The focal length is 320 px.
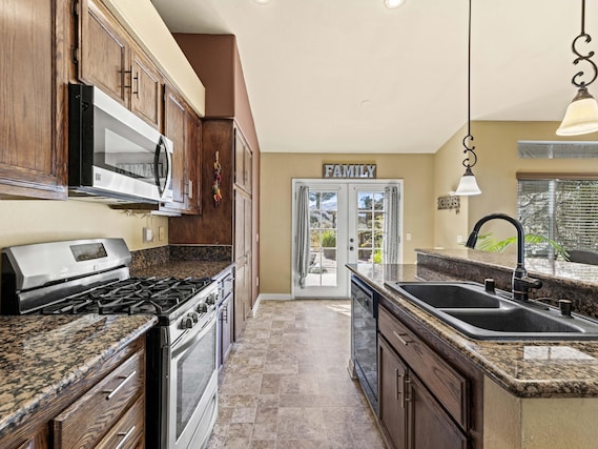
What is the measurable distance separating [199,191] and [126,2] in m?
1.51

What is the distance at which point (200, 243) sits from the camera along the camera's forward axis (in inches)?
117

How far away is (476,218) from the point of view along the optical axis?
4310mm

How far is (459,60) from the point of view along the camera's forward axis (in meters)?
3.26

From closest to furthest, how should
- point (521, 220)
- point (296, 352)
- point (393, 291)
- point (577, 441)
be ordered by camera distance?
1. point (577, 441)
2. point (393, 291)
3. point (296, 352)
4. point (521, 220)

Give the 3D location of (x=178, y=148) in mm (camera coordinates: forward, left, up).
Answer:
(2414, 910, 569)

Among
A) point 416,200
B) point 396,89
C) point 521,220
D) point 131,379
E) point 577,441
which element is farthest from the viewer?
point 416,200

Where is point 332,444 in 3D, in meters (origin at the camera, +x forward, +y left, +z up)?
(1.88, -0.19, -1.28)

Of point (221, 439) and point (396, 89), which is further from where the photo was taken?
point (396, 89)

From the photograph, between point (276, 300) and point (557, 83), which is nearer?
point (557, 83)

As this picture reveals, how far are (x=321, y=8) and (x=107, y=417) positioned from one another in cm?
298

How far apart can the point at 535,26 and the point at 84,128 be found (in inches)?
145

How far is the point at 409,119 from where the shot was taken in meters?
4.36

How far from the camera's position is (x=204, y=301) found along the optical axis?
178 centimetres

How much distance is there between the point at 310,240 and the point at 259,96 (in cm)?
238

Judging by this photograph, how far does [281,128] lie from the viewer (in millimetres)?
4612

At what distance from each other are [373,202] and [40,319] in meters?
4.78

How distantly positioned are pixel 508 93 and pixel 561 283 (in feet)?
11.2

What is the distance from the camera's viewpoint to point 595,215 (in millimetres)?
4544

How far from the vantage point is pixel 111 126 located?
4.60 feet

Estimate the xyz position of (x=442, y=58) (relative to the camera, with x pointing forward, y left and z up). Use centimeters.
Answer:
(323, -144, 166)

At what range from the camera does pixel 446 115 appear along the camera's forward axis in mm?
4228

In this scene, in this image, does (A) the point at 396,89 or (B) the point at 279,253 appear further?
(B) the point at 279,253
